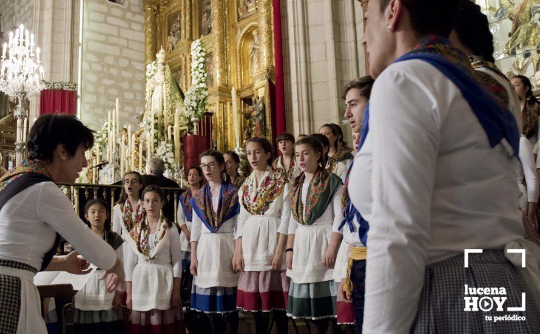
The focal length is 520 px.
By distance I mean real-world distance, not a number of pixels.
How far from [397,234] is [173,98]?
359 inches

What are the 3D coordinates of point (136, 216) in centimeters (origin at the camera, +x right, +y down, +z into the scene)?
(-114, 42, 439)

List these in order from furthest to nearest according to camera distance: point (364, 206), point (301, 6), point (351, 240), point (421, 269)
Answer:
point (301, 6) → point (351, 240) → point (364, 206) → point (421, 269)

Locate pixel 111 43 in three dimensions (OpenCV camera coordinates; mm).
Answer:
(-3834, -2995, 12492)

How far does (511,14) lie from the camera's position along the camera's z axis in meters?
4.86

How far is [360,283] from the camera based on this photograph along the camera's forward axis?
2.00 m

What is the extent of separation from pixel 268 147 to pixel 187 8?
8.53 m

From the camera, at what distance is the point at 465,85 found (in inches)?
37.6

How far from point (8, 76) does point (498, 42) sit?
653cm

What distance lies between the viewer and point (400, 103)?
0.90m

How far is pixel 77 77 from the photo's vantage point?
10492 mm

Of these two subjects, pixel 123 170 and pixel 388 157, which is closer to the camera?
pixel 388 157

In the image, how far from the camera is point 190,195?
5.12 metres

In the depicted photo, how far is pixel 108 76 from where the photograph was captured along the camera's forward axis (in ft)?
40.1

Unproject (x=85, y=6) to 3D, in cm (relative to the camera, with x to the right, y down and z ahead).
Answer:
(-433, -378, 1212)

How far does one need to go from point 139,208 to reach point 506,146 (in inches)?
151

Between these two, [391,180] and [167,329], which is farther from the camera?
[167,329]

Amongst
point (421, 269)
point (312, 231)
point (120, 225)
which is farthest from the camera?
point (120, 225)

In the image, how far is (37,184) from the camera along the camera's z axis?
75.5 inches

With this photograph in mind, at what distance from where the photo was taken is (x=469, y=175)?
0.93 m

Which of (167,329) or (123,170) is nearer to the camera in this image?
(167,329)

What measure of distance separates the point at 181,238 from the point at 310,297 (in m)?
2.15

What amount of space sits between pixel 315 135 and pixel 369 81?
186 cm
